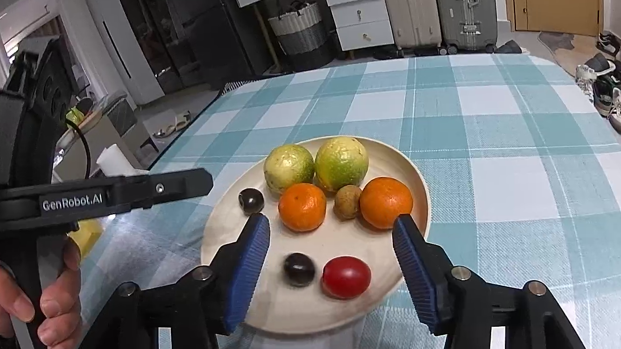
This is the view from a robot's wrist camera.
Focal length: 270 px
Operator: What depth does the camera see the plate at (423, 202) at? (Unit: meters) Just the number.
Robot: 0.199
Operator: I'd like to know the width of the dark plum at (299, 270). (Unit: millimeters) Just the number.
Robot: 24
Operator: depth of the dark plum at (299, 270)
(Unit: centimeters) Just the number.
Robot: 18.4
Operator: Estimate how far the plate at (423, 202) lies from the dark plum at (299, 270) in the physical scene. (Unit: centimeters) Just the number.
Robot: 10.5
